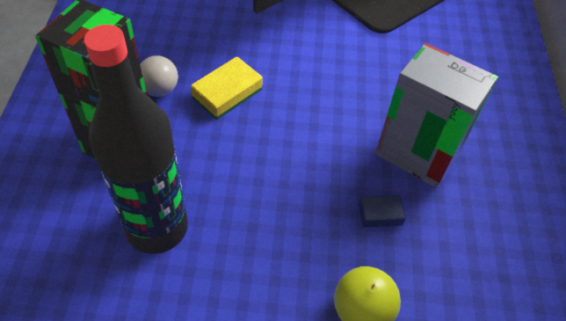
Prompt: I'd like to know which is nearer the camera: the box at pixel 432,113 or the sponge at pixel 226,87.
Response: The box

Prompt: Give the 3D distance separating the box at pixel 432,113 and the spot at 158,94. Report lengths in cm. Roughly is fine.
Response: About 37 cm

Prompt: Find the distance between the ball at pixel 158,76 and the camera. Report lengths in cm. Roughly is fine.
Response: About 75 cm

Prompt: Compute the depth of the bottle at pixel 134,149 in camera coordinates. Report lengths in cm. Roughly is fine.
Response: About 50 cm

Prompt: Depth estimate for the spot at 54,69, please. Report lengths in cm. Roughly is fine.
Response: About 60 cm

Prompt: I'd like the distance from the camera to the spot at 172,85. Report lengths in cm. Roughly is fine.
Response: About 77 cm

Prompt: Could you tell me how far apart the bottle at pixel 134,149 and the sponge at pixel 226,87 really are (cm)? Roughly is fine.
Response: About 30 cm

